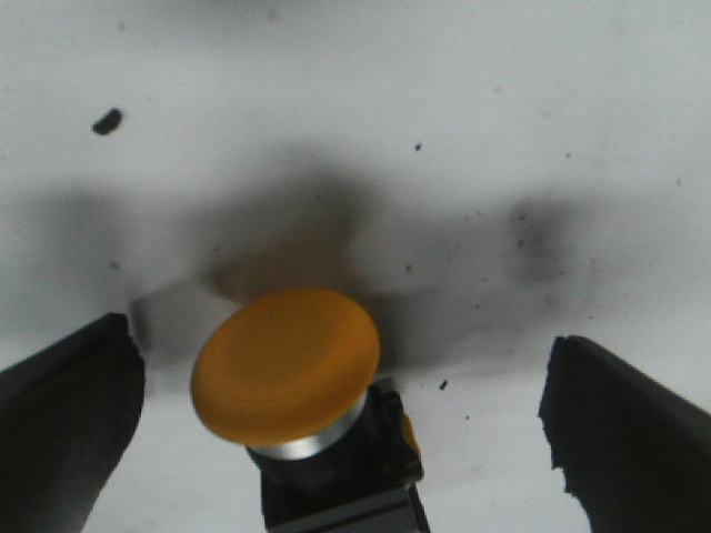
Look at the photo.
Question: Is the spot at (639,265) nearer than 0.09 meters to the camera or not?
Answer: no

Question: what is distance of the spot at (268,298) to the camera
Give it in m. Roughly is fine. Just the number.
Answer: 0.12

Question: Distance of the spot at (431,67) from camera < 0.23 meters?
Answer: yes

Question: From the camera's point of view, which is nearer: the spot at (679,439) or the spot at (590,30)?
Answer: spot at (679,439)

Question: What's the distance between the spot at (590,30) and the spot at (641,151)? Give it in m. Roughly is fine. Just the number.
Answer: 0.03

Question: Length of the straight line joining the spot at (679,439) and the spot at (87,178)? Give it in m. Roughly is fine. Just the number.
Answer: 0.11

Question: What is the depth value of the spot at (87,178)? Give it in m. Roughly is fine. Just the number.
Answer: 0.11

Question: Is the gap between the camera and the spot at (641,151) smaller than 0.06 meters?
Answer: no

